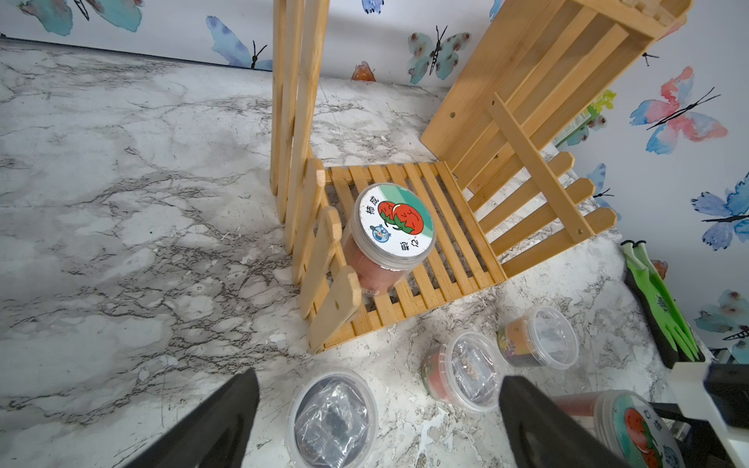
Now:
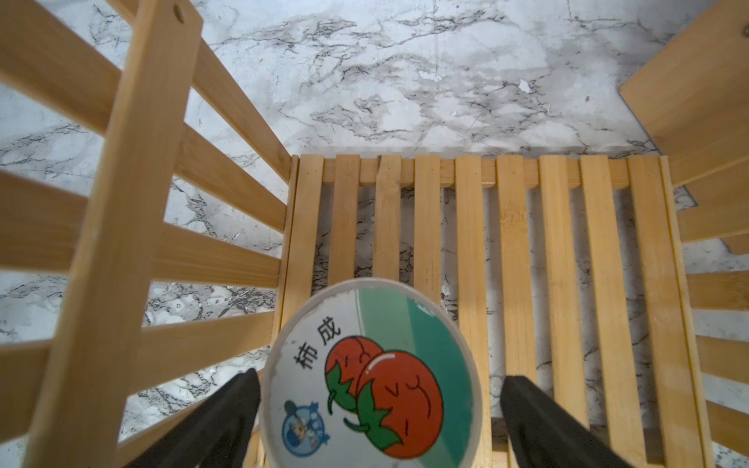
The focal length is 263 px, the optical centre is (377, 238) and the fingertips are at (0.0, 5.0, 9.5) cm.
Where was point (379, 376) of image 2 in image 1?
[397, 212]
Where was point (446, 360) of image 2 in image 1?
[416, 204]
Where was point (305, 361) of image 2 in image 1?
[370, 211]
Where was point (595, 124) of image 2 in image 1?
[417, 153]
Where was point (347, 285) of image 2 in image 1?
[373, 185]
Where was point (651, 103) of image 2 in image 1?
[433, 142]
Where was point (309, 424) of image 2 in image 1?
[382, 231]
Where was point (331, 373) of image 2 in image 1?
[381, 214]
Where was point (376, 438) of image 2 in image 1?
[405, 230]
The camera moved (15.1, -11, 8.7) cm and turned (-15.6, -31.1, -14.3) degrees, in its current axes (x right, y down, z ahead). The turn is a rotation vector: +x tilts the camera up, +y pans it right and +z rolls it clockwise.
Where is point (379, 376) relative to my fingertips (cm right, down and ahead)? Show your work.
Match in image 1: (397, 212)
Lens distortion: small
With the camera's turn undone = (397, 212) rotated by (15.6, 31.1, 14.3) degrees = (592, 148)
Disparity in y = 148 - 376 = -228 px
Pixels from centre = 148 - 238 = -90 px
Depth = (focal length * move down - pixels from centre * move ahead) / disparity = (263 * (-11) - (-90) * 8.7) / (-228) = (-2893 - (-783)) / (-228) = -2110 / (-228) = 9.3 cm
Right of the camera ≈ 0.0 cm
Down from the camera ≈ 4.5 cm
Offset = (right, down, depth) - fingertips = (0.0, 4.5, 9.3) - (0.0, 5.0, 9.5) = (0.0, -0.5, -0.2) cm
Between the fingers? yes
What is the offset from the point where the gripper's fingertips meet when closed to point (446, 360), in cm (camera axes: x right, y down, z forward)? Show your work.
Match in image 1: (416, 204)
Lens distortion: small
With the camera's turn undone = (416, 204) rotated by (15.6, 31.1, 14.3) degrees = (629, 141)
Disparity in y = 141 - 360 = -219 px
Pixels from centre = 141 - 238 = -97 px
Depth = (focal length * move down - pixels from centre * move ahead) / disparity = (263 * (-11) - (-97) * 8.7) / (-219) = (-2893 - (-843.9)) / (-219) = -2049.1 / (-219) = 9.4 cm
Right of the camera ≈ 2.4 cm
Down from the camera ≈ 4.1 cm
Offset = (right, down, depth) - fingertips = (2.4, 4.1, 9.4) - (0.0, 5.0, 9.5) = (2.4, -0.9, -0.1) cm
Between the fingers? maybe
